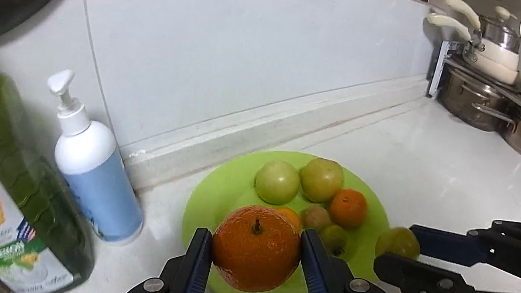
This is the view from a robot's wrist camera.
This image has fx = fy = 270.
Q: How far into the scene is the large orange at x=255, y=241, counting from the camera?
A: roughly 10.3 cm
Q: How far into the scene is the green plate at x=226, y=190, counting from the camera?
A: roughly 31.2 cm
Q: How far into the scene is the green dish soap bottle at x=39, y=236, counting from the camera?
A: roughly 16.1 cm
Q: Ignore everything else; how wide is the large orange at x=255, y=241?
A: roughly 3.7 cm
